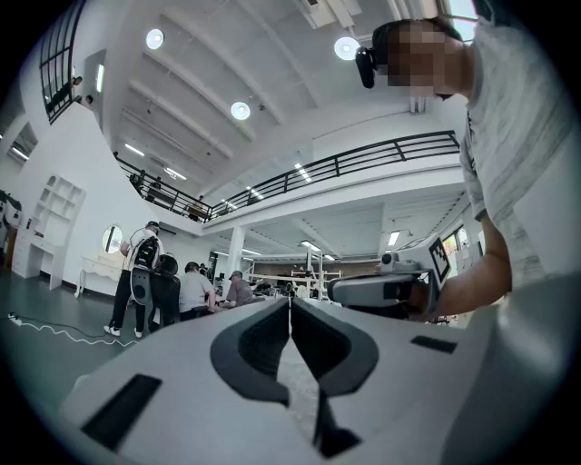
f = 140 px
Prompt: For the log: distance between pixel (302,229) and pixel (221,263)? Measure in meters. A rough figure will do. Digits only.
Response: 5.9

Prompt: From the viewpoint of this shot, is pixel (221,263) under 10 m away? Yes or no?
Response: yes

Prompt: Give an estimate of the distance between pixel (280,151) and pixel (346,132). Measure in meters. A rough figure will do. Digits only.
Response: 2.0

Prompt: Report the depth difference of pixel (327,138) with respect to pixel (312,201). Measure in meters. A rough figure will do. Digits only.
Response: 0.7

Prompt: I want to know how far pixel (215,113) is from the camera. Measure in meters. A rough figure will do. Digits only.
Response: 3.7

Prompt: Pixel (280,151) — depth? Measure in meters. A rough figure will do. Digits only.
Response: 4.0

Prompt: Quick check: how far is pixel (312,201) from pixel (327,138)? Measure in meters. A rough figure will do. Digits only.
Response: 2.1

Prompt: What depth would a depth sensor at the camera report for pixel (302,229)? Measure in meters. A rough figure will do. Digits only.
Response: 3.5

